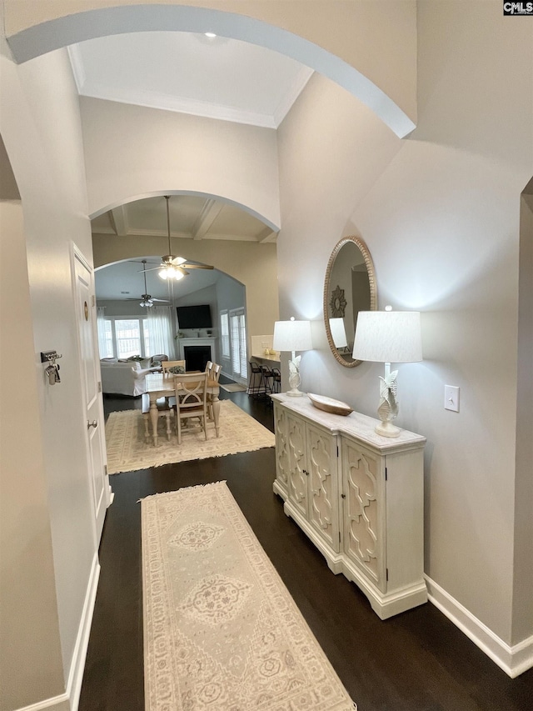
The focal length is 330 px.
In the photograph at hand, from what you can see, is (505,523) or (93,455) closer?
(505,523)

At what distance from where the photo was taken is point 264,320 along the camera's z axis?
7695 millimetres

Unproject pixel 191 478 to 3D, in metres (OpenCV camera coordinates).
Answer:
(-0.79, 1.30, 3.43)

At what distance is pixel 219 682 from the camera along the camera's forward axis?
4.67ft

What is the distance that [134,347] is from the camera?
11711 mm

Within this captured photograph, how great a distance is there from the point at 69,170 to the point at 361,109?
1.94 m

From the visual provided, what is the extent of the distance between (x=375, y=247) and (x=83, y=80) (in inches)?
106

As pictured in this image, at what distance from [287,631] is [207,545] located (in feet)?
2.90

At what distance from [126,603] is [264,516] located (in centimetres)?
115

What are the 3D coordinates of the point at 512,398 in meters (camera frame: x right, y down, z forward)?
(1.03, 0.18, 1.37)

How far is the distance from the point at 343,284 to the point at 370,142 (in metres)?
0.92

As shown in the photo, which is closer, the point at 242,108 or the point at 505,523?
the point at 505,523

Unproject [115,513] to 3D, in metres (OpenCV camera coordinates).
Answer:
(-1.33, 1.39, 2.87)

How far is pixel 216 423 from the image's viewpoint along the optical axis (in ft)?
15.5

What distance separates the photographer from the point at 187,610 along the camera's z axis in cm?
181

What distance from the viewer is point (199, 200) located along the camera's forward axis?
496 cm

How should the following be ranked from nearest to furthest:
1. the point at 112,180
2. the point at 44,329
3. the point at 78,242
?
the point at 44,329
the point at 78,242
the point at 112,180

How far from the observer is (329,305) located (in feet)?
8.66

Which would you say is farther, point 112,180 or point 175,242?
point 175,242

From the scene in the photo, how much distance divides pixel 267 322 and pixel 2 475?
22.1ft

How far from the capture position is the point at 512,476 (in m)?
1.39

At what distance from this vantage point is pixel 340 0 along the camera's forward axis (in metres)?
1.53

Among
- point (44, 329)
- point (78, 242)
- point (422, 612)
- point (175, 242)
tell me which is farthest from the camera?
point (175, 242)
